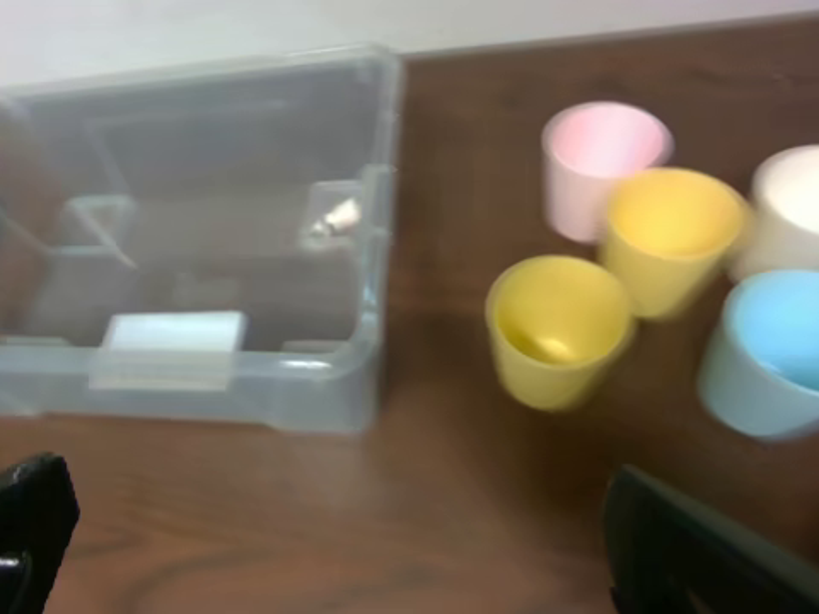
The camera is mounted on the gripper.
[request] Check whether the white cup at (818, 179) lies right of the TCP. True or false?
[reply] true
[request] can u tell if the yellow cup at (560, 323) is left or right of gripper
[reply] right
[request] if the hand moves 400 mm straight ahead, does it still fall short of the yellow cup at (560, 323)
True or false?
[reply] false
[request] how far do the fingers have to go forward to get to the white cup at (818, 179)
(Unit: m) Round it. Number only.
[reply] 0.28
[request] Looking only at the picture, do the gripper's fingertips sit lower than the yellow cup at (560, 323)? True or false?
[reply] true
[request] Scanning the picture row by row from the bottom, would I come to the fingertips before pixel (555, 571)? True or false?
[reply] false
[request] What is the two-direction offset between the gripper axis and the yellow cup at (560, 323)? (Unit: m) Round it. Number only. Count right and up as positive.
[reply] (0.15, -0.09)
